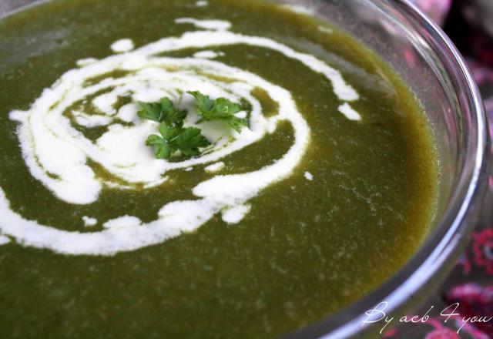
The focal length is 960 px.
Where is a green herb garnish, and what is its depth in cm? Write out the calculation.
Position in the image: (186, 134)
Edge pixels: (145, 140), (244, 109)
Size in pixels = sqrt((244 - 145)**2 + (140 - 109)**2) = 104 px
Real size ~ 3.4 cm
Distance = focal length * real size / size in pixels = 960 * 3.4 / 104 = 31.4 cm
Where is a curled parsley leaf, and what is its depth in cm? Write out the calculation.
Position in the image: (177, 141)
Edge pixels: (145, 141), (207, 140)
Size in pixels = sqrt((207 - 145)**2 + (141 - 140)**2) = 62 px
Real size ~ 2.0 cm
Distance = focal length * real size / size in pixels = 960 * 2.0 / 62 = 31.0 cm
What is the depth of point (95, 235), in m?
0.283
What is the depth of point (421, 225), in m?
0.290
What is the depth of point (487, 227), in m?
0.407
